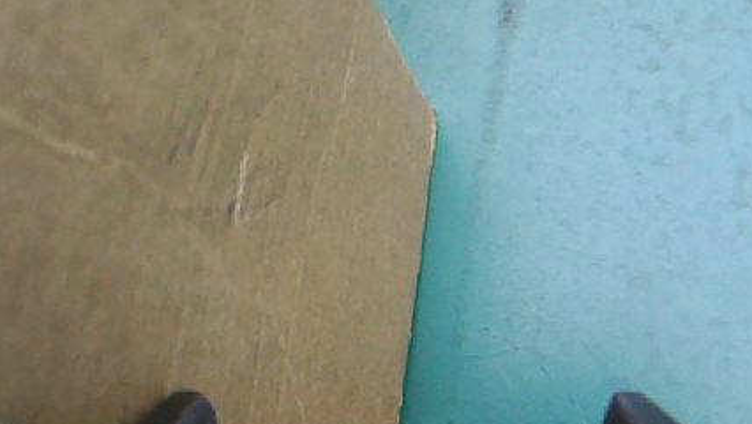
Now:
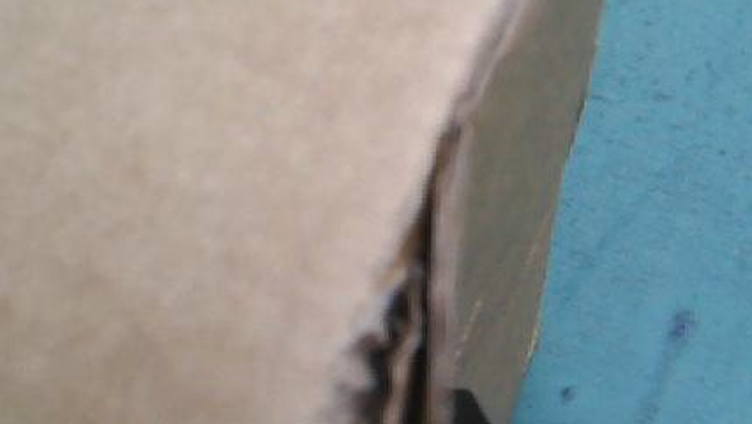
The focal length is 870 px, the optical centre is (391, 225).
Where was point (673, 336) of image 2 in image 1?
[504, 23]
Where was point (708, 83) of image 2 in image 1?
out of view
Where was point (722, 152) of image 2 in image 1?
out of view
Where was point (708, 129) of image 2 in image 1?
out of view
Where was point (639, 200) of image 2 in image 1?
out of view
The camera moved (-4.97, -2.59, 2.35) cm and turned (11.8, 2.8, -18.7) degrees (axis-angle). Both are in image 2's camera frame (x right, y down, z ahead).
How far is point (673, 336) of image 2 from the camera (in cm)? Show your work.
Same point in image 1: (504, 23)
Lens distortion: small
With the camera's turn undone = (504, 23) rotated by (-11.8, -2.8, 18.7) degrees = (488, 242)
Shift in x = 488 − 673 = -185 px
Pixels from centre = 488 − 391 = 97 px
Depth = (focal length × move right − pixels from centre × move ahead) ÷ shift = (870 × (-4.97) − 97 × 2.35) ÷ (-185) = (-4323.9 − 227.95) ÷ (-185) = -4551.85 ÷ (-185) = 24.6 cm
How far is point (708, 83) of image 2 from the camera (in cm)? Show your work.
Same point in image 1: out of view, so can't triangulate
Estimated depth ≈ 27.9 cm
